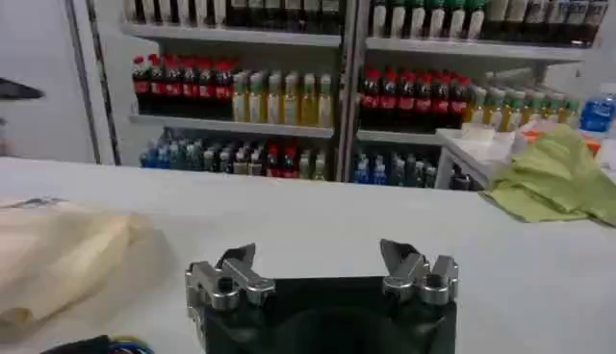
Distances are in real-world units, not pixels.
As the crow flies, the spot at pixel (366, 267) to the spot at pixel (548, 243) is 11.5 inches.
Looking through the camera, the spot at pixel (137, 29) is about 49.9 inches away.
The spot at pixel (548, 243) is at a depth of 18.2 inches.
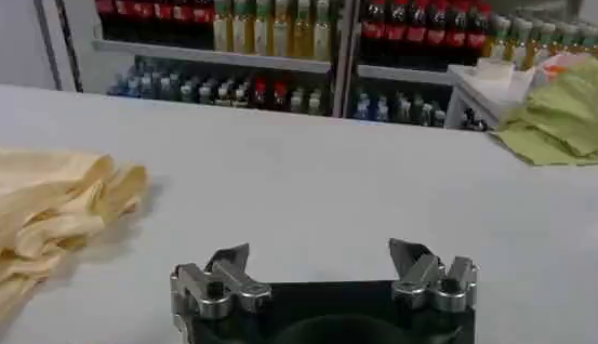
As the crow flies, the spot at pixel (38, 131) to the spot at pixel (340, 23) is 35.9 inches.
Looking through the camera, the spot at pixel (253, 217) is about 14.1 inches away.
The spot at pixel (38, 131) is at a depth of 19.4 inches.
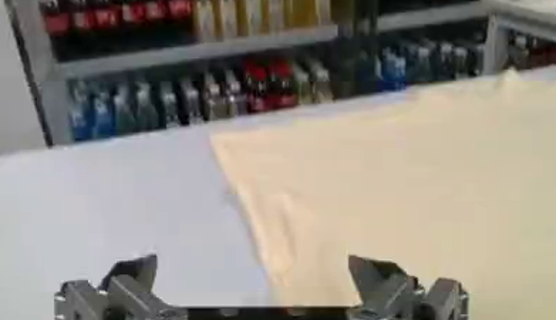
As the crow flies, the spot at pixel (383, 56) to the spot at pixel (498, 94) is 37.8 inches.
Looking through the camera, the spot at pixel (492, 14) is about 55.2 inches away.
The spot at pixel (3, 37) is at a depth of 70.2 inches.
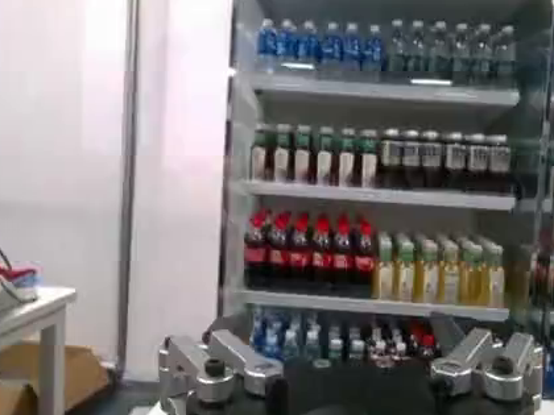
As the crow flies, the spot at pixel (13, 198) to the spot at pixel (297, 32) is 63.7 inches.
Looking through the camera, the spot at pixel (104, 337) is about 85.4 inches away.
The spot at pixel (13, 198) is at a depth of 87.5 inches.
